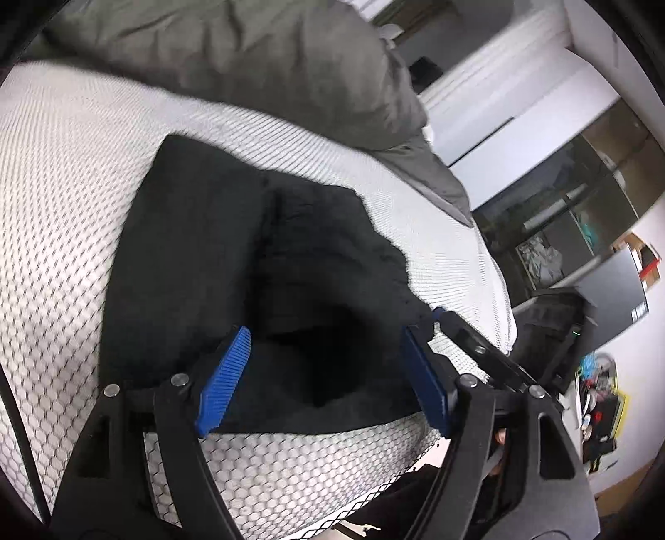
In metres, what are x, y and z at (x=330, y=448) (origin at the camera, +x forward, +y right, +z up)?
(0.207, 0.002, -0.181)

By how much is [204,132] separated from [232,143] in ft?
0.16

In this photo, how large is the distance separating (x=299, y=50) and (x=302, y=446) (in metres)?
0.59

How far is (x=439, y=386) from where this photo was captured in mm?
73

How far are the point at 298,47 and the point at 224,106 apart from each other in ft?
0.60

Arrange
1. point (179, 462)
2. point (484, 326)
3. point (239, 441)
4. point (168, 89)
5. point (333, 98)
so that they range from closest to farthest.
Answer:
point (179, 462)
point (239, 441)
point (168, 89)
point (333, 98)
point (484, 326)

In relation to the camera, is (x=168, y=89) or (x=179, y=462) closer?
(x=179, y=462)

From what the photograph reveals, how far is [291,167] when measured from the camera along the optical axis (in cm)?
41.3

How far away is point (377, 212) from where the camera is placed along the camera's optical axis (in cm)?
53.2

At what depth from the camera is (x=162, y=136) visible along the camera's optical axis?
0.26 m

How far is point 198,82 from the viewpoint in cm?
31.8

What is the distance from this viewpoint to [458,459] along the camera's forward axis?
0.139 ft

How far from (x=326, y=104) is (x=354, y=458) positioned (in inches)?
22.64

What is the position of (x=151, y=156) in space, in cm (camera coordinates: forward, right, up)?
(23.7, -21.4, 13.3)

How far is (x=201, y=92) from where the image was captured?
1.092 feet

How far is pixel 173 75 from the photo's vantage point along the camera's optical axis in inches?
11.21

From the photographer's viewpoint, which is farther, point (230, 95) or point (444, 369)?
point (230, 95)
